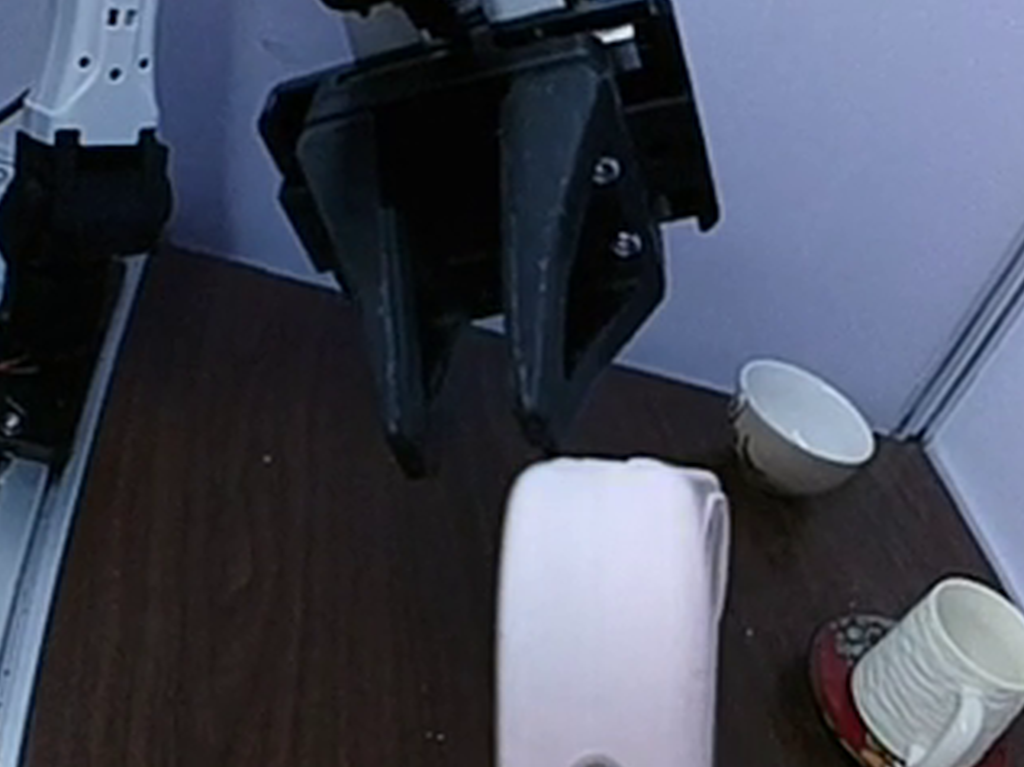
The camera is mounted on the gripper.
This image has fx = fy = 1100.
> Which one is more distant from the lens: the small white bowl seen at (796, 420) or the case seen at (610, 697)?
The small white bowl
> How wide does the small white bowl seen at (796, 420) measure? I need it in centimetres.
11.5 centimetres
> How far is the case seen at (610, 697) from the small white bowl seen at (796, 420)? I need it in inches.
31.2 inches
